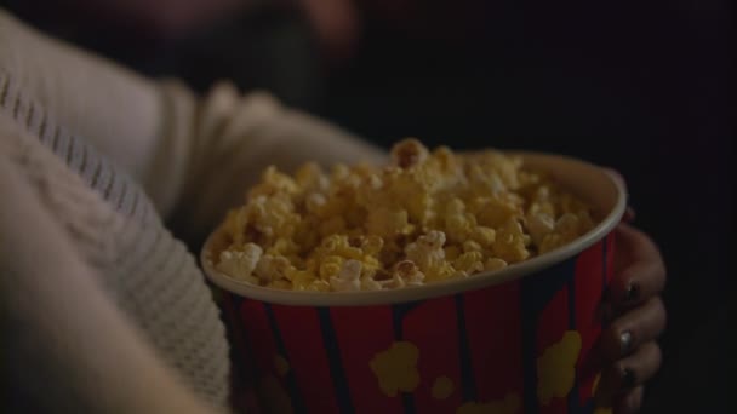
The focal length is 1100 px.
Prompt: What size is the white cardboard rim located at 433,286 along its longest edge? A rough figure will do. Don't use digits.
Response: Eighteen centimetres

